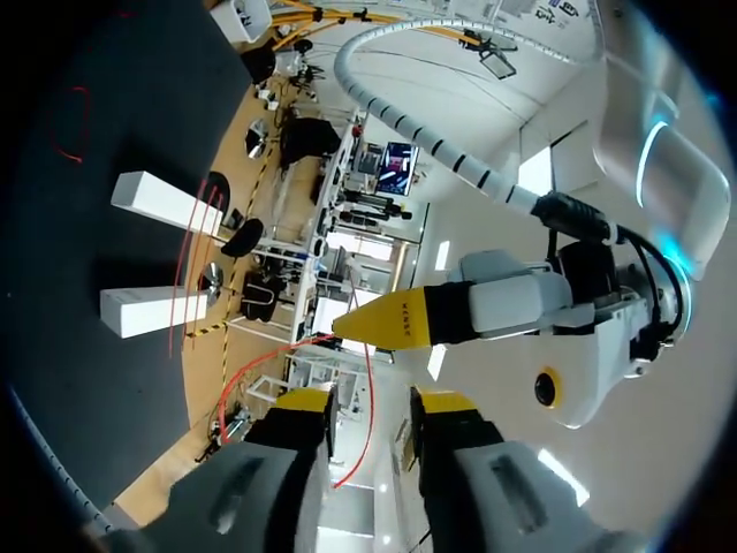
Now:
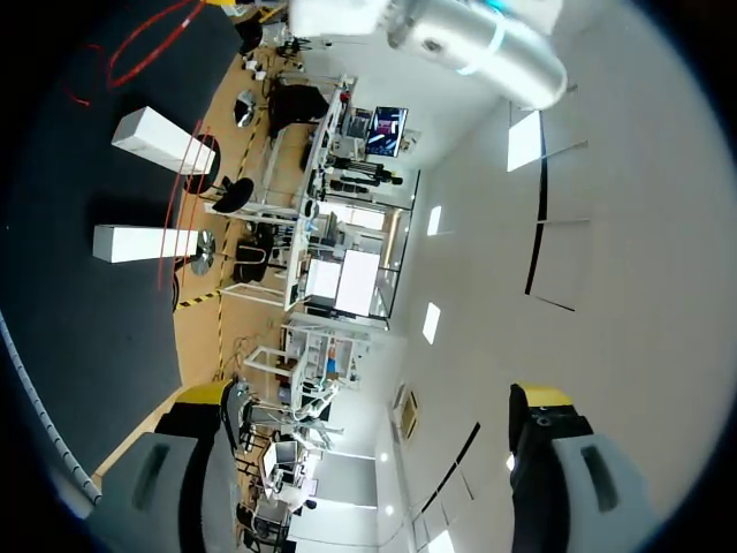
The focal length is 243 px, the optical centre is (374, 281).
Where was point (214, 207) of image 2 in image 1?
[223, 250]
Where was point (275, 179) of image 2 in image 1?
[285, 211]
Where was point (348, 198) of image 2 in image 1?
[357, 230]
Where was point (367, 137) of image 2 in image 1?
[379, 174]
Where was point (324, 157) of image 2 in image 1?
[334, 195]
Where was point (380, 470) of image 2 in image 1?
[379, 500]
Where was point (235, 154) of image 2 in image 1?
[246, 186]
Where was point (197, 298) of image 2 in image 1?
[203, 330]
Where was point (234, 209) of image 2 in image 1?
[243, 254]
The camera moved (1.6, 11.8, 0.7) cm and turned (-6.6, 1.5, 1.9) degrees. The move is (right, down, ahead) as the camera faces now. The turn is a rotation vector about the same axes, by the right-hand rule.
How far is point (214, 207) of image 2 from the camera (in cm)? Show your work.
Same point in image 1: (223, 250)
Lens distortion: too large to triangulate
Estimated depth ~ 95.8 cm
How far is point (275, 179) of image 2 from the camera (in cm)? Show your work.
Same point in image 1: (285, 211)
Lens distortion: too large to triangulate
Estimated depth ~ 282.7 cm
